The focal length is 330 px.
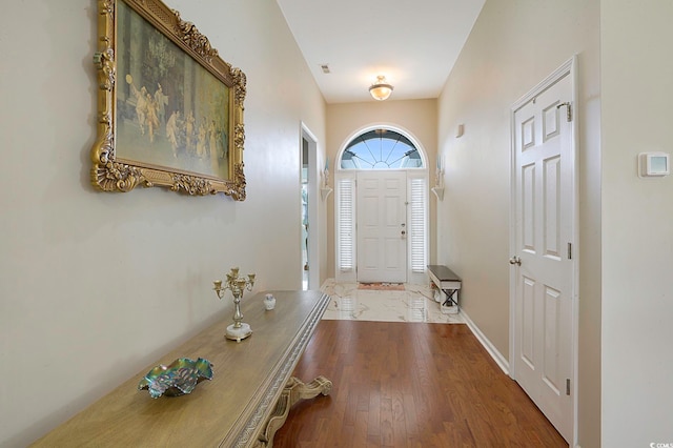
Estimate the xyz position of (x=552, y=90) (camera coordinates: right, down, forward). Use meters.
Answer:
(1.28, -0.79, 1.97)

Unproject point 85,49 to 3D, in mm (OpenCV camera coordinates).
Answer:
(-771, -535, 1021)

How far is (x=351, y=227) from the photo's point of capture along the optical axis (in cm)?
618

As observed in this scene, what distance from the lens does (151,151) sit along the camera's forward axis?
1277 millimetres

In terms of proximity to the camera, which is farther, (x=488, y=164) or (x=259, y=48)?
(x=488, y=164)

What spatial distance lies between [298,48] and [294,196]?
5.77ft

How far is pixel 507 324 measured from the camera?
270cm

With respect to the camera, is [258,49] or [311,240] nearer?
[258,49]

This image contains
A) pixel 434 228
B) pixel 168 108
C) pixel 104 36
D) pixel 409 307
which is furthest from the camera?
pixel 434 228

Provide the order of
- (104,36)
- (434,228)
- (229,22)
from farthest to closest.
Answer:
(434,228)
(229,22)
(104,36)

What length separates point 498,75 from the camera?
284cm

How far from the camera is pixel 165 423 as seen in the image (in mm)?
899

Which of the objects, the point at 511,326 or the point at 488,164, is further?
the point at 488,164

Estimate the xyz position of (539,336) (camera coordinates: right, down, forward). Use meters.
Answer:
(1.32, 0.73, 2.15)

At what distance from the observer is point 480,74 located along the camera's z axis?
337 centimetres

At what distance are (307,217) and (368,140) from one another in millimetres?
1971

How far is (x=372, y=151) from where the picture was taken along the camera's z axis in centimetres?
619

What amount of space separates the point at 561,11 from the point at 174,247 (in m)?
2.39

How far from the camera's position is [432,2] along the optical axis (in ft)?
10.3

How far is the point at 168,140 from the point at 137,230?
15.9 inches

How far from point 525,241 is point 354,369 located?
1.65 m

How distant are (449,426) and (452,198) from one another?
3308 mm

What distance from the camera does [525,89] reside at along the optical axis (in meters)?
2.32
